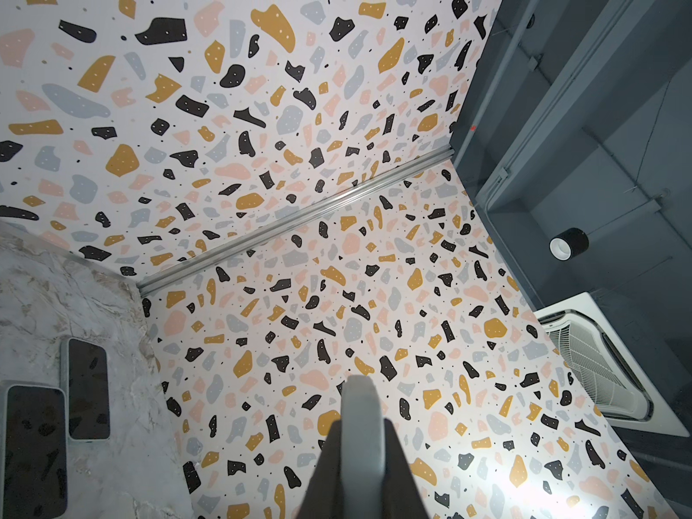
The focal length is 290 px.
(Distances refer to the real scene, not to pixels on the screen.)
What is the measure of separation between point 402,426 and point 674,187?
8.416 ft

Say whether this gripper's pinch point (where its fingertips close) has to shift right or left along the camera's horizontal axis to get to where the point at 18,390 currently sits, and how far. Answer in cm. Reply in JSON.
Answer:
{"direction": "left", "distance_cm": 40.1}

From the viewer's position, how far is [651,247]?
84.06 inches

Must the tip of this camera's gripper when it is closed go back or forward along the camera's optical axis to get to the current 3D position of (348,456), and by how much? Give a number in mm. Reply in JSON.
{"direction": "back", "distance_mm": 25}

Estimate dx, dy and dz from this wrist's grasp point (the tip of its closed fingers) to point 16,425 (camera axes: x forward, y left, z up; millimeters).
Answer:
(255, 386, -125)

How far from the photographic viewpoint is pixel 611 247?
2.402 m

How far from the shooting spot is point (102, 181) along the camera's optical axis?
0.509m

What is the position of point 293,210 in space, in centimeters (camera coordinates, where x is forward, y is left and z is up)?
(82.9, 14.4, 12.4)

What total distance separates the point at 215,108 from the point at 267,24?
0.146 metres

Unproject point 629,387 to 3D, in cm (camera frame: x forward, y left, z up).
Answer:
(188.0, -196.2, -82.2)

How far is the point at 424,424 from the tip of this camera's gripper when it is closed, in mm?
721

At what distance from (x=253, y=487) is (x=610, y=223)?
3.070m

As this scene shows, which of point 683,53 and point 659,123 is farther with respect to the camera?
point 659,123

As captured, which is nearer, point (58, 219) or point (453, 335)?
point (58, 219)

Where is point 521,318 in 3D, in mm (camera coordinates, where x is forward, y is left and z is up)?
(805, -505, -159)

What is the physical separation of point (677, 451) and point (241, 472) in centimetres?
284.1

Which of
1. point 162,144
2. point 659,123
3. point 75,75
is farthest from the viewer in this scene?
point 659,123

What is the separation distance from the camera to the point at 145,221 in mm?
618

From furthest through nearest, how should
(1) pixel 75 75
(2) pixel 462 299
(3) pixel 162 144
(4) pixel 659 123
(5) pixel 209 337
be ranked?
1. (4) pixel 659 123
2. (2) pixel 462 299
3. (5) pixel 209 337
4. (3) pixel 162 144
5. (1) pixel 75 75

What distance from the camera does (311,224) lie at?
860 mm

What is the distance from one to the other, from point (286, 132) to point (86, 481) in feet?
1.989

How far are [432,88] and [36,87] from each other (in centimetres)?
68.4

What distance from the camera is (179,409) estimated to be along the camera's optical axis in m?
0.695

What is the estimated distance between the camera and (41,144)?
1.401 ft

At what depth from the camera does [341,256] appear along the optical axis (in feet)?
2.743

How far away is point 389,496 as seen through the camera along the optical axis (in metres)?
0.061

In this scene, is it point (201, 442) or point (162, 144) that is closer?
point (162, 144)
